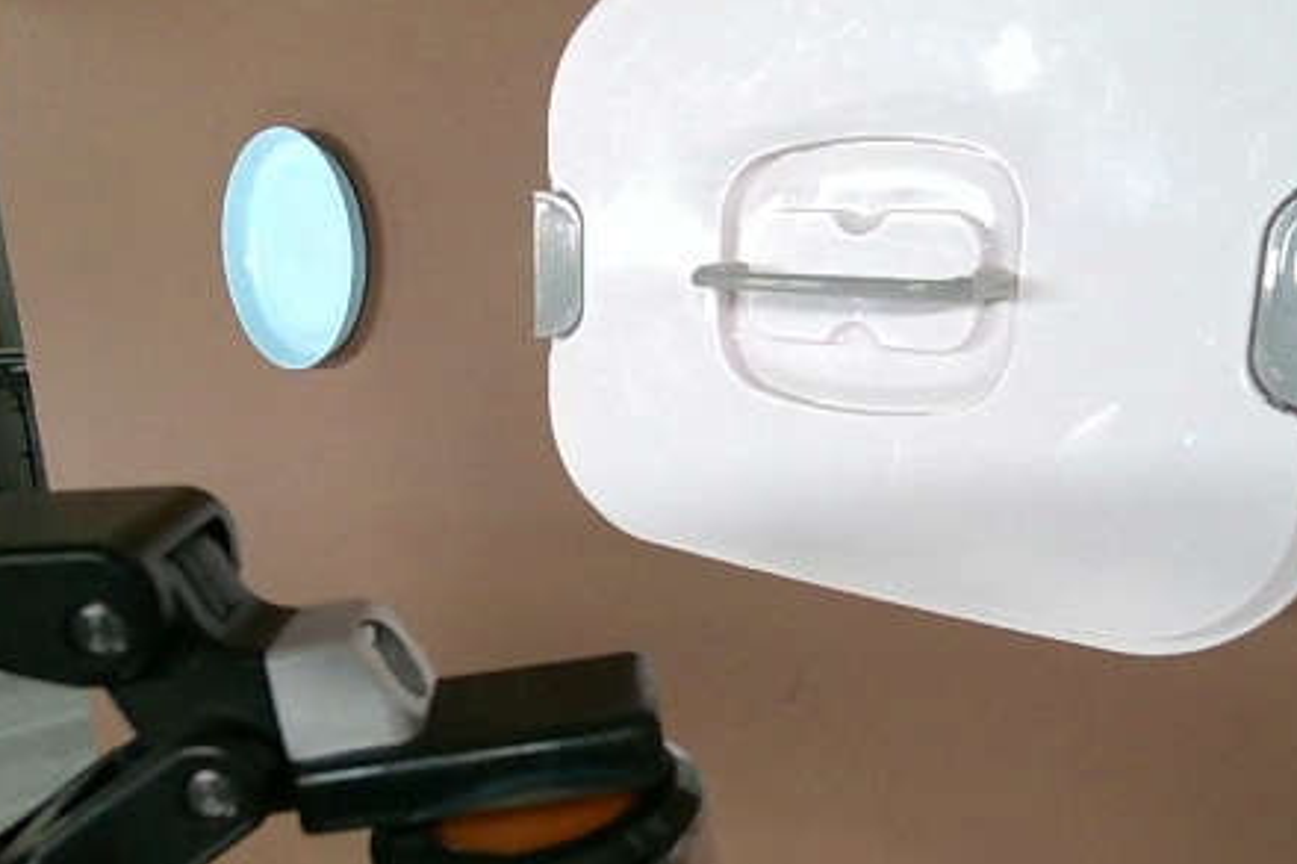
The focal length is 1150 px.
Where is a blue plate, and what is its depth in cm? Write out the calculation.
Position in the image: (296, 243)
Edges: (294, 131), (294, 367)
Span in pixels = 367 - 131 = 236 px
True span ≈ 18.3 cm
Depth = focal length × true span / span in pixels = 1150 × 18.3 / 236 = 89.2 cm
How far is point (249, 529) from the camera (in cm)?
104.3
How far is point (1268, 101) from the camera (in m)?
0.323
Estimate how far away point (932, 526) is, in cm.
41.6
